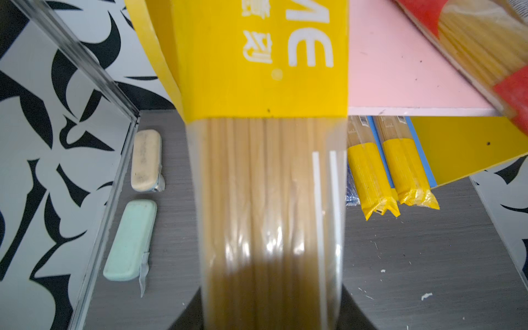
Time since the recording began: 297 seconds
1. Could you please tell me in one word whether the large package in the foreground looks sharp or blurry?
Blurry
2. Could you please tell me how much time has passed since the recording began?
297 seconds
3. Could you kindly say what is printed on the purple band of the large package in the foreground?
The band is yellow, with white lettering.
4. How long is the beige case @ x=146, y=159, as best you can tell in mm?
Approximately 180 millimetres
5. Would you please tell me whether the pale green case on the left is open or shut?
It is shut.
